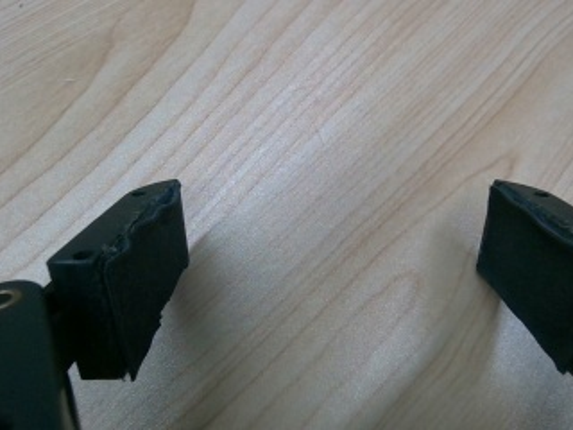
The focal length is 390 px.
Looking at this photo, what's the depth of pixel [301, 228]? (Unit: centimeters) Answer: 10.7 cm
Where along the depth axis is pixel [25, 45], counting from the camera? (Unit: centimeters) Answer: 13.9 cm
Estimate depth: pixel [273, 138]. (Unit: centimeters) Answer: 11.9 cm
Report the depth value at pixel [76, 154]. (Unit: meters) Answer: 0.120 m
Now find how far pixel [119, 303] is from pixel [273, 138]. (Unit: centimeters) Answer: 6.9 cm
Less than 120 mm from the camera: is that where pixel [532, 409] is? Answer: Yes
